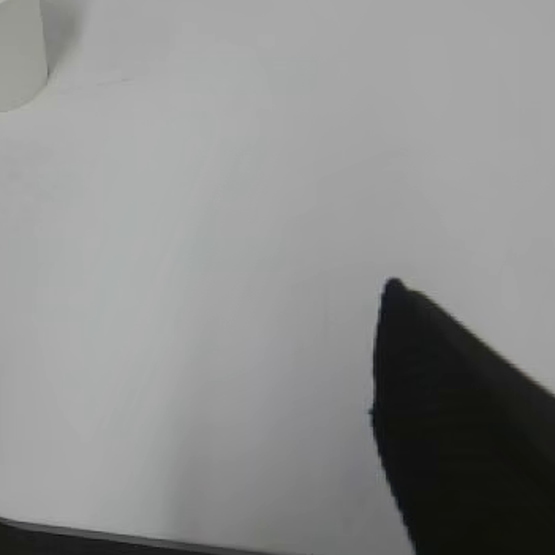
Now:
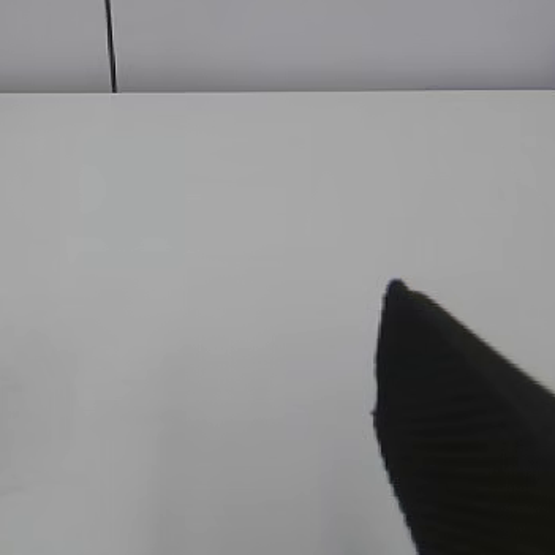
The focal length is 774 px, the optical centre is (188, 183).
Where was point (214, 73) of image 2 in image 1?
out of view
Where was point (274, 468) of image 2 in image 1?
[328, 77]
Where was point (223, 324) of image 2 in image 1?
out of view
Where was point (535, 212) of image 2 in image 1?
out of view
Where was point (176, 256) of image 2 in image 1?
out of view
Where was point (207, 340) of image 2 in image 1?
out of view
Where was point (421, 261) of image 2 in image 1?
out of view
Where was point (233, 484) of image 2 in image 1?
[295, 86]
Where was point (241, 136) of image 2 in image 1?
out of view
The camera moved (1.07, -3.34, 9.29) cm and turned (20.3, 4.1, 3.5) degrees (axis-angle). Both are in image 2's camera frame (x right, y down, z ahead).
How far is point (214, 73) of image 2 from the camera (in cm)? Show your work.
Same point in image 1: out of view, so can't triangulate
Depth by eye ~ 64.1 cm
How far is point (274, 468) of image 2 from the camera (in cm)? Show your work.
Same point in image 1: (328, 77)
Lens distortion: small
With the camera's turn undone = (328, 77) rotated by (-20.3, -4.1, -3.5) degrees = (274, 347)
Shift in y = 347 - 468 = -121 px
Pixels from centre = 347 - 183 = 164 px
Depth = (focal length * move down - pixels from centre * move ahead) / shift = (774 * (-3.34) - 164 * 9.29) / (-121) = (-2585.16 - 1523.56) / (-121) = -4108.72 / (-121) = 34.0 cm
